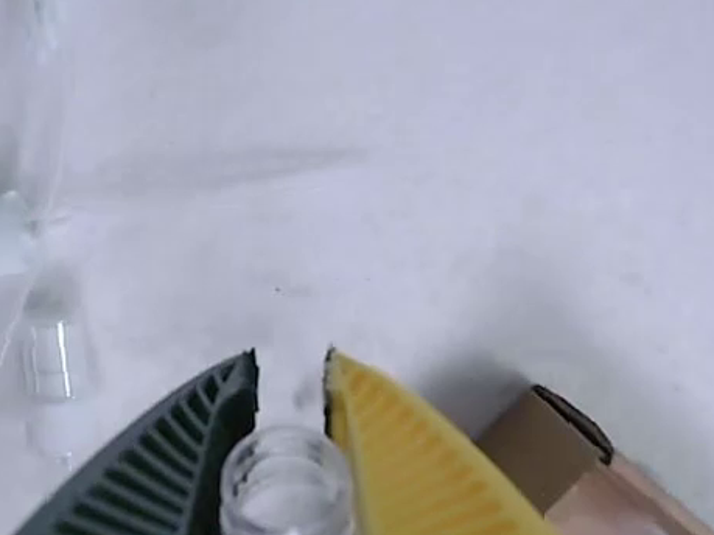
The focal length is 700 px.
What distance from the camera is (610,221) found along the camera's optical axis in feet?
0.857

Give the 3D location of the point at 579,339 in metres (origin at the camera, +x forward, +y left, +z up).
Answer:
(0.272, -0.084, -0.027)

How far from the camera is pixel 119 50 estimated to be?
193mm

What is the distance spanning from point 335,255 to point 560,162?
0.086m

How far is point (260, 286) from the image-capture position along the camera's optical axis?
8.94 inches

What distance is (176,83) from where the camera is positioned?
0.201m

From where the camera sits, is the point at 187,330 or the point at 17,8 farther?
the point at 187,330

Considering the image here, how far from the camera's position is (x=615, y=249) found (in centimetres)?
26.5

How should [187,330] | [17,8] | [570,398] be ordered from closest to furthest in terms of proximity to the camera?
[17,8]
[187,330]
[570,398]

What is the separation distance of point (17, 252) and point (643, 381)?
234 millimetres

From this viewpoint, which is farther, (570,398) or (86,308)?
(570,398)

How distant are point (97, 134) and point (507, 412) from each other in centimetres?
17.7

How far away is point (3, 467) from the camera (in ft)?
0.712

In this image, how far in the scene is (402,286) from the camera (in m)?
0.243

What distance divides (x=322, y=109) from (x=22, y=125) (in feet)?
0.285

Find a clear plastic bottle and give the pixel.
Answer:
(283, 503)

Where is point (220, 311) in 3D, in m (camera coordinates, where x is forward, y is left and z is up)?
(0.225, 0.044, -0.014)

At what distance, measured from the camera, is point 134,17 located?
7.55 inches
